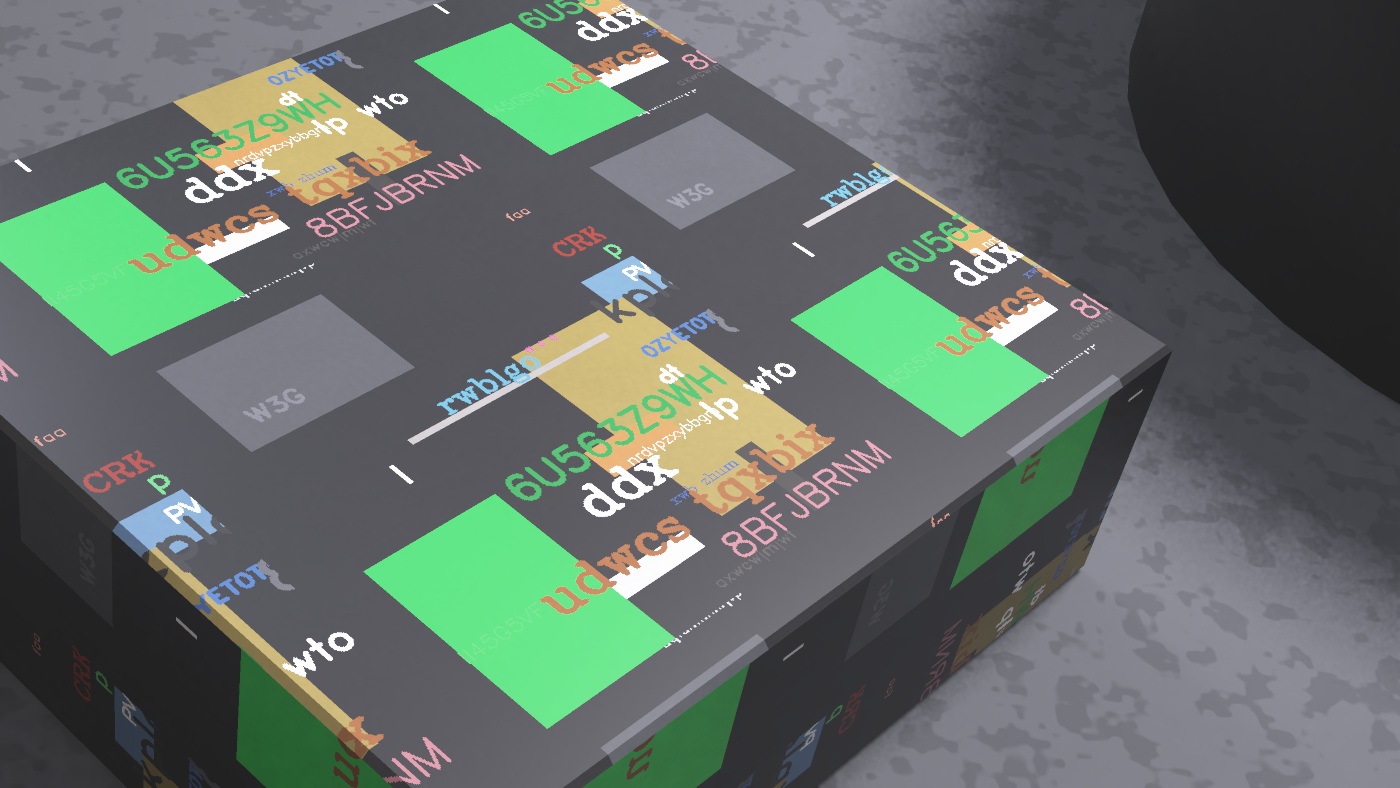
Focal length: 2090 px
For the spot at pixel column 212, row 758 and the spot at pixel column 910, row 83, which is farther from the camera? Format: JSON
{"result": "spot at pixel column 910, row 83"}
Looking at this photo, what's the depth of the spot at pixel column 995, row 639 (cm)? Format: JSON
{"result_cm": 27.7}
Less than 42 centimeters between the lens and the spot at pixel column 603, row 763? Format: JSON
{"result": true}
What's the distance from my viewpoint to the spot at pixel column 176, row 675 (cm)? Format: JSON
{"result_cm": 21.4}
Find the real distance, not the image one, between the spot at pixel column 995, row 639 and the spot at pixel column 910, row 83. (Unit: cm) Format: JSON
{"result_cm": 13.7}
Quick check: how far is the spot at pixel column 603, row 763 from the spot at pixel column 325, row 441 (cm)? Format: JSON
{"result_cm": 5.1}
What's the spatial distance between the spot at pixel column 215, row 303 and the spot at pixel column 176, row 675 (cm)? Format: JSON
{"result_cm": 4.6}
